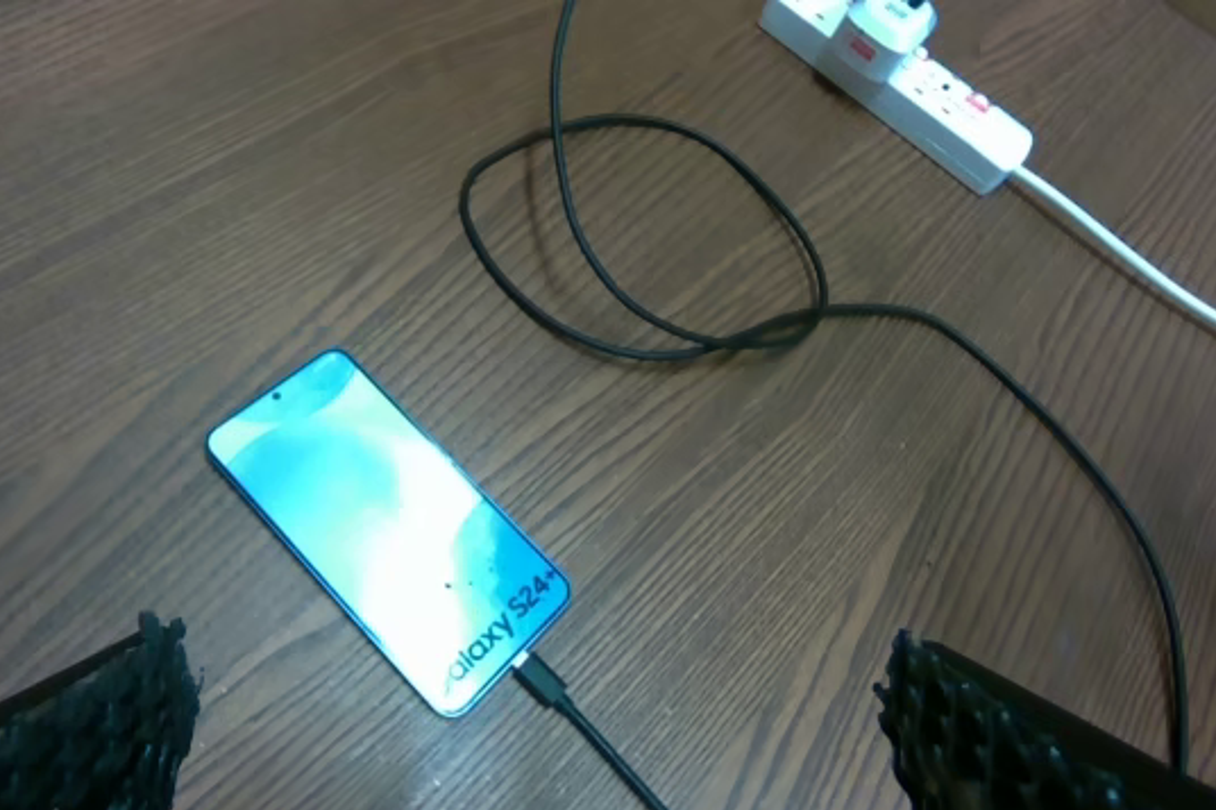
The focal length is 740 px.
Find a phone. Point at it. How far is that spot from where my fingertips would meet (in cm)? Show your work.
Where the fingertips would meet: pixel (539, 670), depth ≈ 9.5 cm
Phone: pixel (432, 568), depth ≈ 30.6 cm
Forward = object depth - fingertip depth = 30.6 - 9.5 = 21.1 cm
Right of the fingertips ≈ -4.7 cm
Down from the fingertips ≈ 3.2 cm
Total distance = √(forward² + right² + down²) = √(21.1² + (-4.7)² + 3.2²) = 21.9 cm
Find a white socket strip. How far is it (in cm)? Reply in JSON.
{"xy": [944, 116], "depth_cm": 49.1}
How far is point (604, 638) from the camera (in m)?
0.317
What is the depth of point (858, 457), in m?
0.385
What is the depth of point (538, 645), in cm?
31.0
